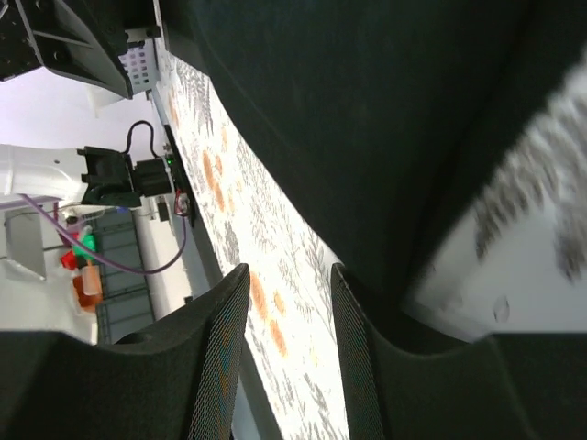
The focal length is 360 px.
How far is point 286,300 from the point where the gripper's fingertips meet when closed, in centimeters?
8.0

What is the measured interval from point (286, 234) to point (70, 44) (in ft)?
0.62

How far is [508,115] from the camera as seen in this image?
0.230 ft

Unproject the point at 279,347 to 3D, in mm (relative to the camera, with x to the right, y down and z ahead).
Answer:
(-11, 91, 265)

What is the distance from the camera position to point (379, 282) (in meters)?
0.11

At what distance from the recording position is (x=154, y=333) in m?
0.08

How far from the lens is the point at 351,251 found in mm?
118

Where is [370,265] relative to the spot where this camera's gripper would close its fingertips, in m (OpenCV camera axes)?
(0.025, -0.006, -0.036)

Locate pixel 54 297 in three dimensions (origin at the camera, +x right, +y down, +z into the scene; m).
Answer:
(-1.724, 0.529, 2.569)

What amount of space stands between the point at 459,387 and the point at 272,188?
0.552ft

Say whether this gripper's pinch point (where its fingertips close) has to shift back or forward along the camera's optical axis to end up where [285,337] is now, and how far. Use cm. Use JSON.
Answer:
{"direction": "forward", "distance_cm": 9.6}

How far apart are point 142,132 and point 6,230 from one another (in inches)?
80.91

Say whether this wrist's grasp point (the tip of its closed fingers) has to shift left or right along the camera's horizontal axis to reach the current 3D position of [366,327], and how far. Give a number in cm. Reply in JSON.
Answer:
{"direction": "right", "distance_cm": 1.8}

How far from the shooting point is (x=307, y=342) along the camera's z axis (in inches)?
8.10

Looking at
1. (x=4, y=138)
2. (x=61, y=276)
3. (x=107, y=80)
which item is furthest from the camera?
(x=61, y=276)

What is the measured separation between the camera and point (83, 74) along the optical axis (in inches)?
9.12

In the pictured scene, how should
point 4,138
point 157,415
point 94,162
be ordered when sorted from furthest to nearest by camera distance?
1. point 4,138
2. point 94,162
3. point 157,415

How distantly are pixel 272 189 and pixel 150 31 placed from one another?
187mm

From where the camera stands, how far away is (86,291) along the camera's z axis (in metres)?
2.59

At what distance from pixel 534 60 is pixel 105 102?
596 mm

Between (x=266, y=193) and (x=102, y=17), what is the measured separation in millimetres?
177

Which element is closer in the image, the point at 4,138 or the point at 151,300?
the point at 4,138

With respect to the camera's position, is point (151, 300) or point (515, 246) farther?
point (151, 300)

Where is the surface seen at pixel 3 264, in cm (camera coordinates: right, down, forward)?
(-203.0, 28.2, 248.7)

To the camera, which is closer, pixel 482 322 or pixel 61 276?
pixel 482 322

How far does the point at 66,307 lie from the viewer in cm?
257.9

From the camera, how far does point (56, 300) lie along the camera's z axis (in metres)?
2.57
